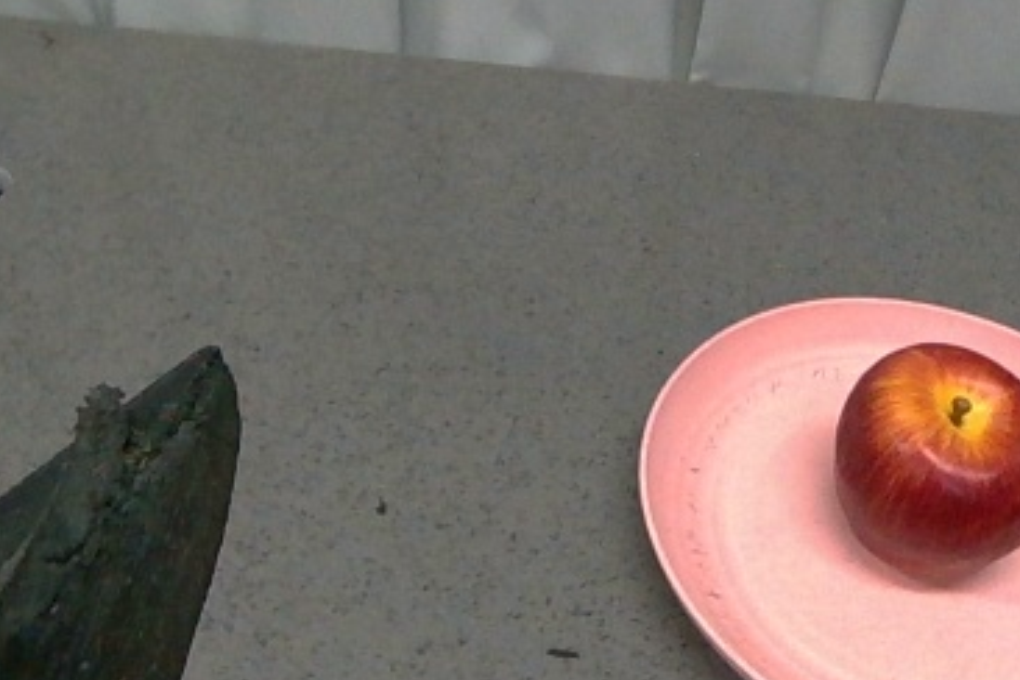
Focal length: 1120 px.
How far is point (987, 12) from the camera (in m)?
0.699
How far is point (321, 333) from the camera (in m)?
0.525
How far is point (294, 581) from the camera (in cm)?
41.1
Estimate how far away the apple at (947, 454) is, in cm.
39.6
